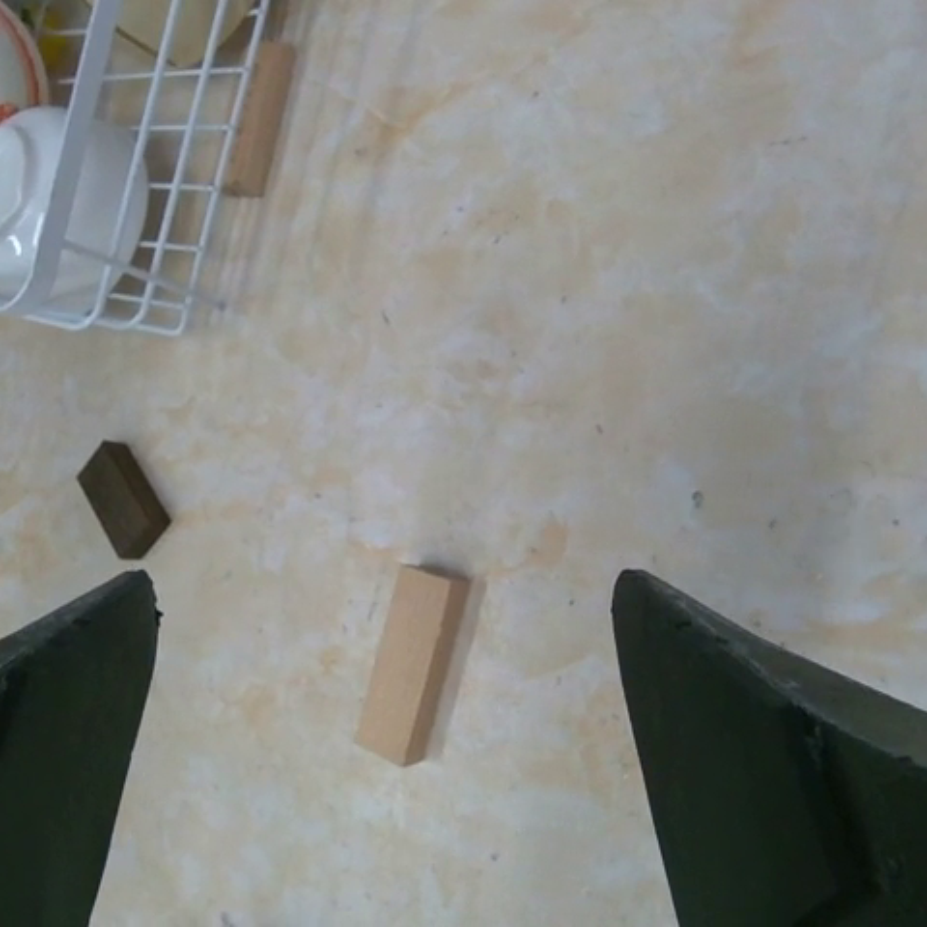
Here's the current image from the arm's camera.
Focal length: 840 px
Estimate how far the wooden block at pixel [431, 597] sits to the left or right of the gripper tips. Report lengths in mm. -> right by 14 millimeters
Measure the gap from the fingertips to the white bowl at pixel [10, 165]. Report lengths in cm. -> ~35.7 centimeters
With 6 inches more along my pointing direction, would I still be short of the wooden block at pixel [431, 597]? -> no
